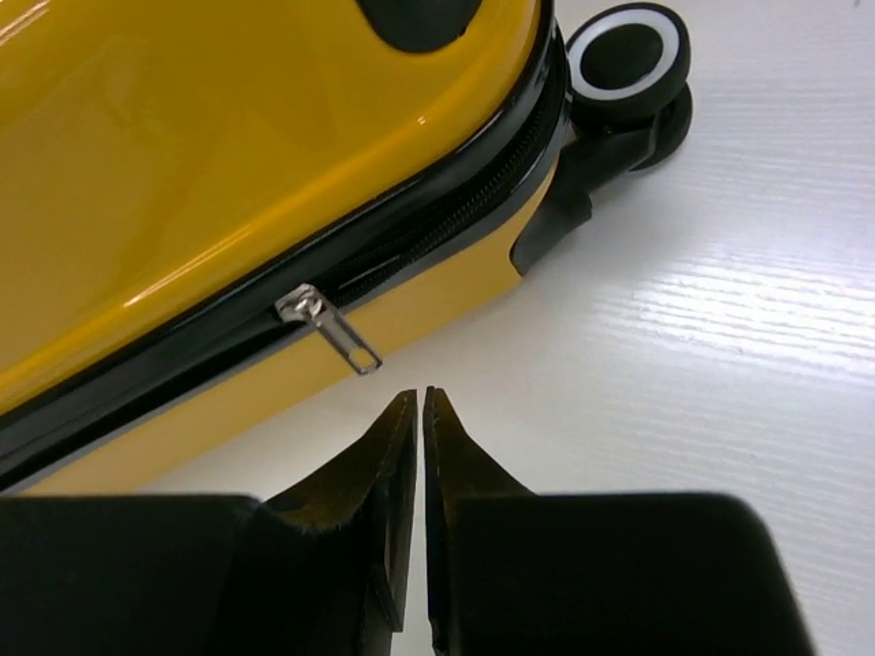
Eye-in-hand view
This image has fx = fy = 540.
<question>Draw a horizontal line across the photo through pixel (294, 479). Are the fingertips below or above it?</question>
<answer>above</answer>
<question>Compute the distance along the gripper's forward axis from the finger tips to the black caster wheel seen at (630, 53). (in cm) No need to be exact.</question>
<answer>15 cm</answer>
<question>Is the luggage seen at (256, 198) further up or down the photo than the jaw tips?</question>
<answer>up</answer>
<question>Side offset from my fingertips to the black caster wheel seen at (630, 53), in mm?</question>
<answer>86 mm right</answer>
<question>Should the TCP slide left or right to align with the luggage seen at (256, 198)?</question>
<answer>left</answer>
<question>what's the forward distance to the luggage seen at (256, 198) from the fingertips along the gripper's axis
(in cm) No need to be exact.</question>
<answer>4 cm</answer>
